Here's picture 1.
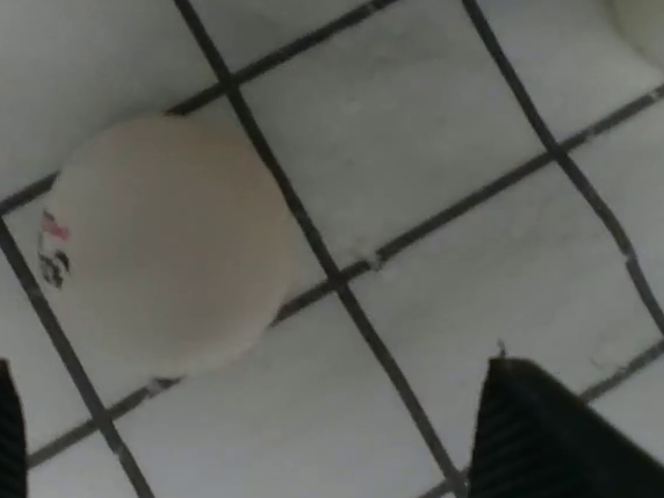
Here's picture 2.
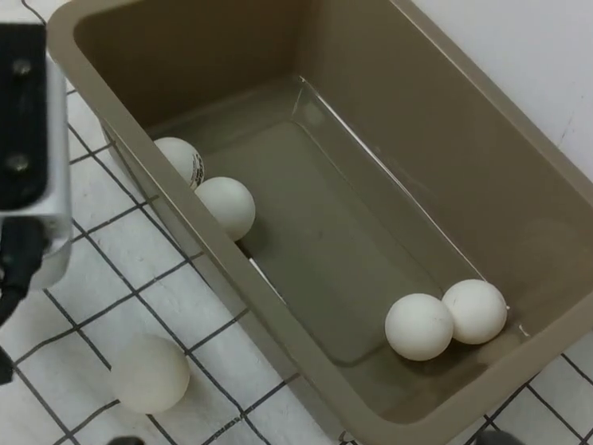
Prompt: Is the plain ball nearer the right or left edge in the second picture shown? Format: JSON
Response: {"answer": "right"}

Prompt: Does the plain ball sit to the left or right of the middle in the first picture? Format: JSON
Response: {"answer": "left"}

